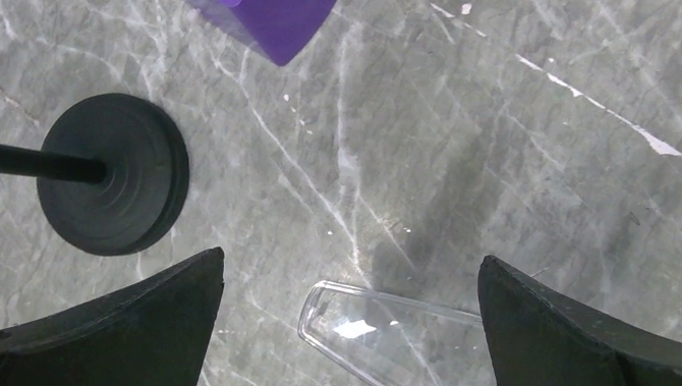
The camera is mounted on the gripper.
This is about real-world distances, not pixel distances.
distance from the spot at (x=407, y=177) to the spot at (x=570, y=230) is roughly 10.1 cm
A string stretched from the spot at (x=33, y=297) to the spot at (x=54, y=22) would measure 21.1 cm.
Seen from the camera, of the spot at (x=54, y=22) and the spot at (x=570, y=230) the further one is the spot at (x=54, y=22).
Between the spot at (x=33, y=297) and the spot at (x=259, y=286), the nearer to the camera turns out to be the spot at (x=259, y=286).
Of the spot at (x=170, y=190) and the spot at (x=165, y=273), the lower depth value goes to the spot at (x=165, y=273).
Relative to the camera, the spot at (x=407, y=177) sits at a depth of 27.5 cm.
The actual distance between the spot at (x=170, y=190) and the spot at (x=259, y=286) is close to 8.8 cm.
